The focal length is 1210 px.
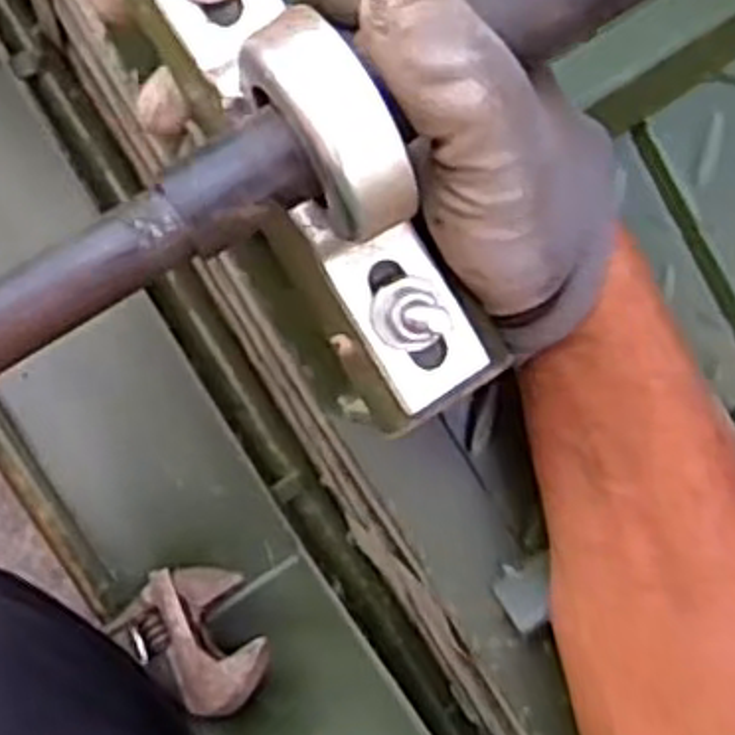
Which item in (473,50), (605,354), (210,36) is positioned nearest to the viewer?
(473,50)

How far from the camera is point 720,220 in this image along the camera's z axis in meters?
0.45

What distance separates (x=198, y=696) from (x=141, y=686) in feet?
0.17

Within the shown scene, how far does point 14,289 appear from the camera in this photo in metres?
0.28

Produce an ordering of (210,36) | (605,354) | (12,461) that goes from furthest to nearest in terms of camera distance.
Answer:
(12,461) → (605,354) → (210,36)

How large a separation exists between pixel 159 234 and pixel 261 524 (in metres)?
0.38

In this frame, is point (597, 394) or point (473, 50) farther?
point (597, 394)

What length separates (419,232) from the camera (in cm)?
33.4

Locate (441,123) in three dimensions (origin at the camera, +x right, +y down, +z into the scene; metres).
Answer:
(0.017, -0.055, 0.277)

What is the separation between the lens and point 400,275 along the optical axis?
13.19 inches

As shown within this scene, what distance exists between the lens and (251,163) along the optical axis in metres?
0.28

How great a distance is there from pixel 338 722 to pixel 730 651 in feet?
0.85

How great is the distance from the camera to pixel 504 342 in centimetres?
35.4

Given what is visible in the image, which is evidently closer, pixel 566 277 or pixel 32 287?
pixel 32 287

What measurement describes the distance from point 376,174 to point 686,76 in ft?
0.65

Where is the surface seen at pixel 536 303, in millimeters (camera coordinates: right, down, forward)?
(48, -18, 341)

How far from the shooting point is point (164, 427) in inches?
25.27

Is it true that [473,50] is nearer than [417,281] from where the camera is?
Yes

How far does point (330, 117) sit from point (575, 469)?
156 mm

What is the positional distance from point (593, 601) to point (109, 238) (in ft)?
0.66

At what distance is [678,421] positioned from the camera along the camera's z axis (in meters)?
0.36

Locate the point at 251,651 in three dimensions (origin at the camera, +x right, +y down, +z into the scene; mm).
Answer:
(-54, 134, 564)

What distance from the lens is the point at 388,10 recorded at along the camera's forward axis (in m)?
0.26
